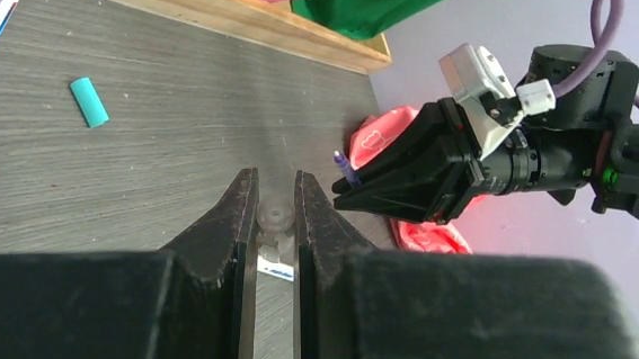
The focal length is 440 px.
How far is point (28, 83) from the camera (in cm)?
25.1
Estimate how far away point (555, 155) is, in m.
0.350
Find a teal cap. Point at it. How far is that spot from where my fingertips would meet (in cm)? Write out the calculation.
Where the fingertips would meet: pixel (272, 180), depth: about 14.9 cm
Teal cap: pixel (91, 106), depth: about 27.3 cm
Ahead = object depth - fingertip depth = 27.3 - 14.9 = 12.4 cm
Right of the fingertips: about -11.4 cm
Down from the fingertips: about -3.2 cm
Total distance = sqrt(ahead^2 + right^2 + down^2) = sqrt(12.4^2 + (-11.4)^2 + (-3.2)^2) = 17.1 cm
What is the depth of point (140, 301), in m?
0.032
